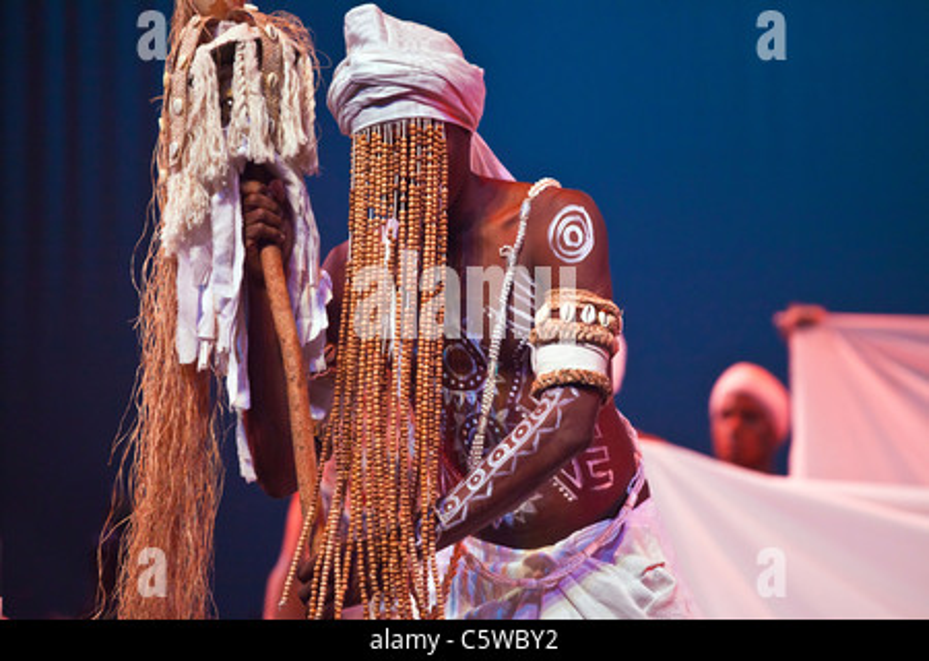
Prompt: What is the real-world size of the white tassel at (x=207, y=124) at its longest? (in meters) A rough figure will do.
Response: Roughly 0.2m.

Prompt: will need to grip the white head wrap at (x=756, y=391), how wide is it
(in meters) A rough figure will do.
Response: Roughly 0.2m.

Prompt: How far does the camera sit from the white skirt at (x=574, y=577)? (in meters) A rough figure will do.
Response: Roughly 2.9m.

